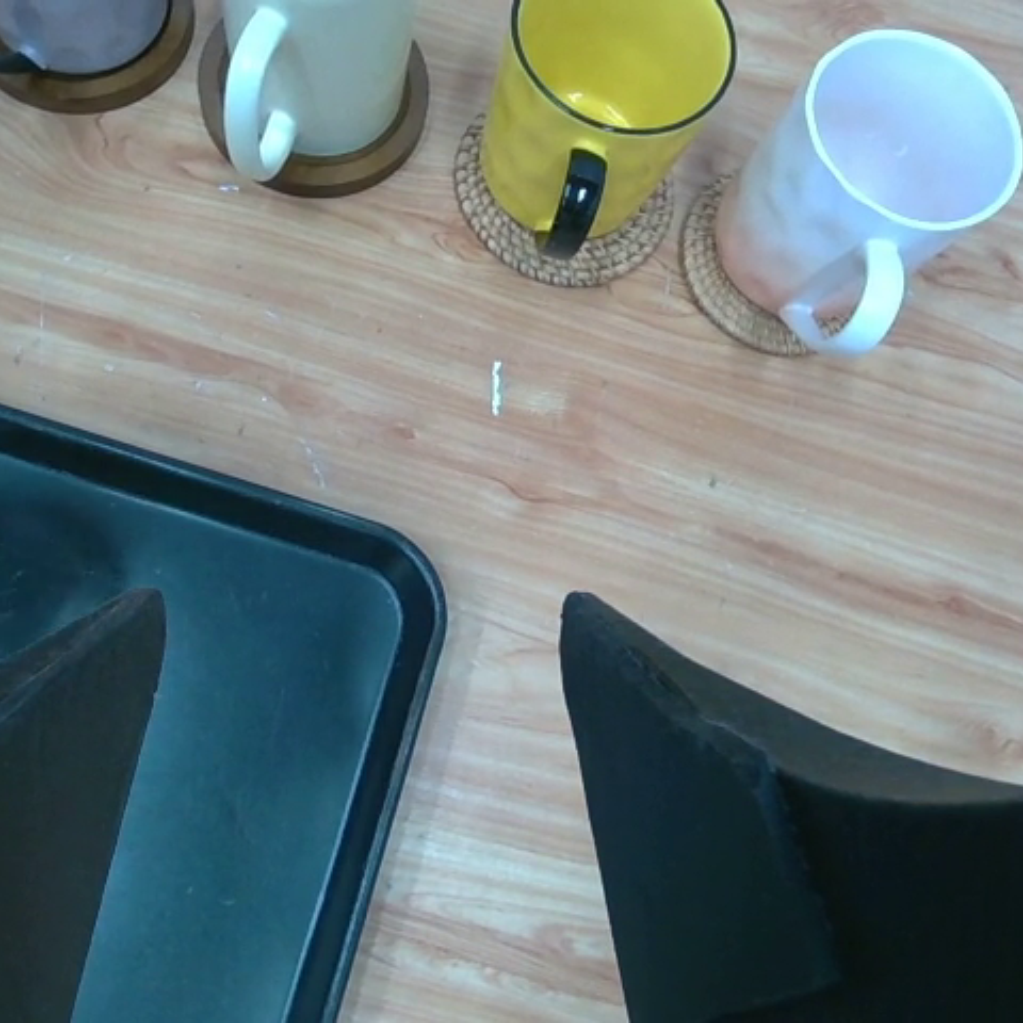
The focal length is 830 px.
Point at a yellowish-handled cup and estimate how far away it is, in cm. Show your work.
Location: (606, 84)
Endpoints: (484, 128), (697, 128)
Apparent size = 697 - 484 = 213 px
Real size ≈ 9.0 cm
Depth = focal length * real size / apparent size = 830 * 9.0 / 213 = 35.1 cm
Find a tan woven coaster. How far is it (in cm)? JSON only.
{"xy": [606, 256], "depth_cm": 39.1}
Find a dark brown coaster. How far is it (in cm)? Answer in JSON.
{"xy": [307, 175], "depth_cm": 37.8}
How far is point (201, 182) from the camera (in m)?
0.386
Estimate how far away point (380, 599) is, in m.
0.350
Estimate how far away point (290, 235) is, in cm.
38.4
